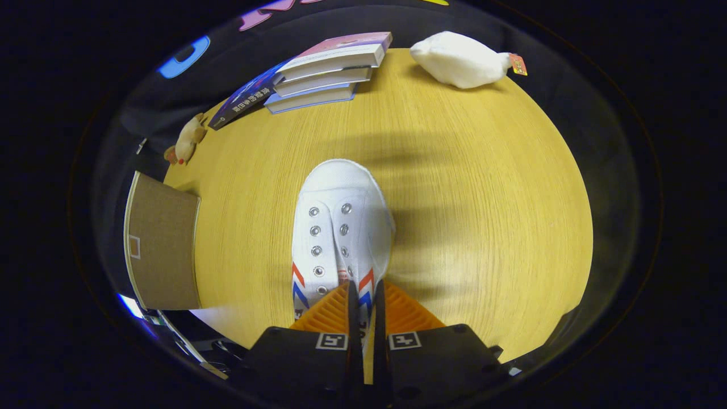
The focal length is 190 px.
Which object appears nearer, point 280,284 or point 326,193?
point 326,193

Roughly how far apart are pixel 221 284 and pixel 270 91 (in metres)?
0.399

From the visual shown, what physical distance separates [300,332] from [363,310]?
65 millimetres

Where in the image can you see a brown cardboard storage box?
(162,244)

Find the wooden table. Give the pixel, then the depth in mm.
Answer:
(466, 187), 169 mm

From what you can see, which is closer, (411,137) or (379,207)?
(379,207)

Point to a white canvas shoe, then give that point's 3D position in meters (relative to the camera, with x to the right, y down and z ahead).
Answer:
(339, 221), at (-0.022, 0.009, 0.145)

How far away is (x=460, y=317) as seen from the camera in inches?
5.41

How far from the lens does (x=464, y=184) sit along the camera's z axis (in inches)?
6.72

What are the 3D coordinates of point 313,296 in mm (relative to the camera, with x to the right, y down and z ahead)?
(-44, 78, 132)

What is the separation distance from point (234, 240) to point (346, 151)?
0.212m

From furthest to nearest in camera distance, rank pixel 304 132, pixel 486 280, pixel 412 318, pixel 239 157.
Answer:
pixel 239 157
pixel 304 132
pixel 486 280
pixel 412 318

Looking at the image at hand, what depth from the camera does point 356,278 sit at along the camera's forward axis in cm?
13.1

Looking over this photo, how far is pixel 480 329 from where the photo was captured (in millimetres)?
127

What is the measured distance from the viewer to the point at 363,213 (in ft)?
0.468

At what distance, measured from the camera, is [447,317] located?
0.462 feet

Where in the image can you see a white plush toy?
[463,59]

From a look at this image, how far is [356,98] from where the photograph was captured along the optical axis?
0.769 ft

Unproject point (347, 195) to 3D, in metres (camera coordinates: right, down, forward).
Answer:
(-0.017, -0.015, 0.149)

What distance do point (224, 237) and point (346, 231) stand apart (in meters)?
0.225

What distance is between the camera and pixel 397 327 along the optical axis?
0.080 m
